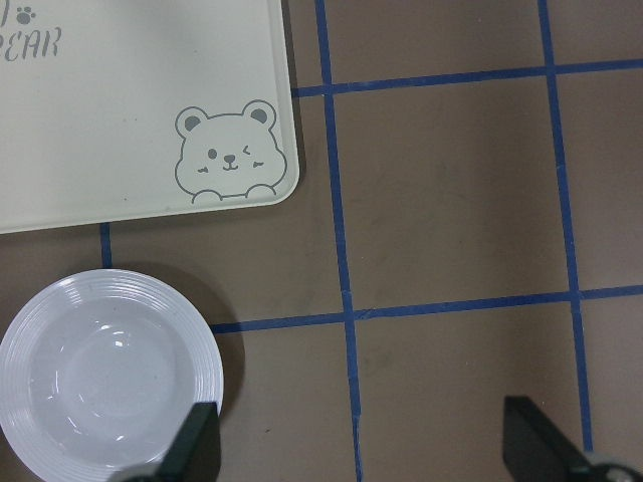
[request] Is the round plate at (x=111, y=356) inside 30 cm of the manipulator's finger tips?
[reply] no
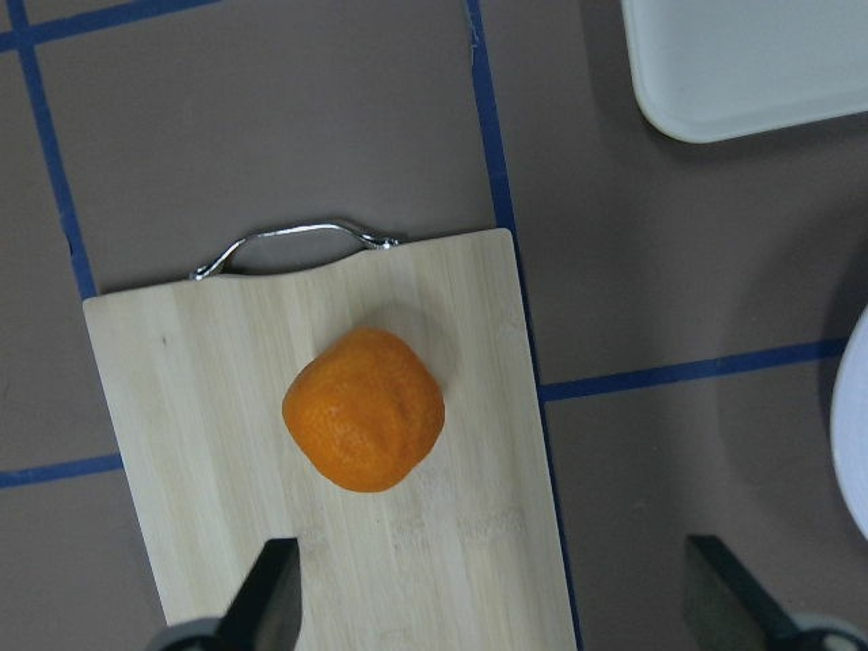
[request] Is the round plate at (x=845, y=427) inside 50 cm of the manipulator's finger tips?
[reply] yes
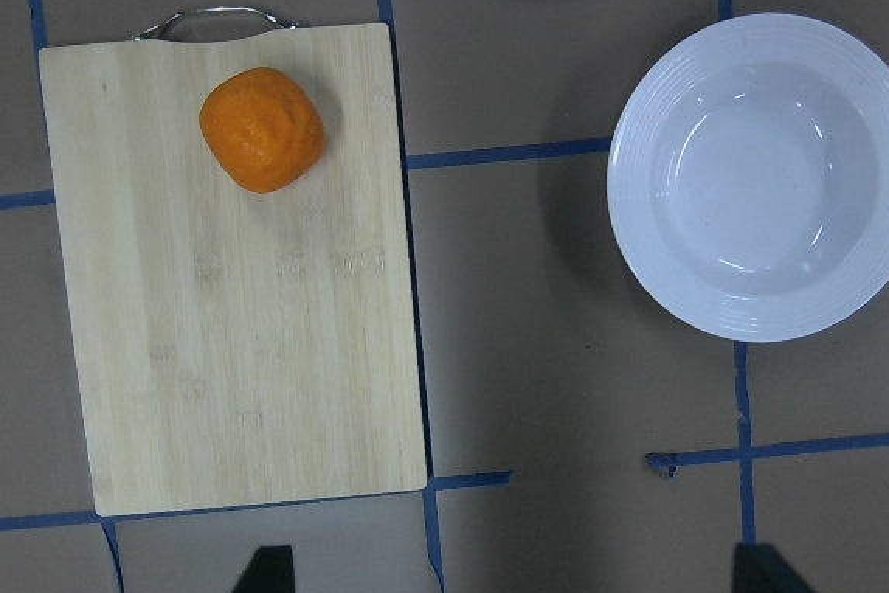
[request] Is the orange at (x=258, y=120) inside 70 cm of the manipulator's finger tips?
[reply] yes
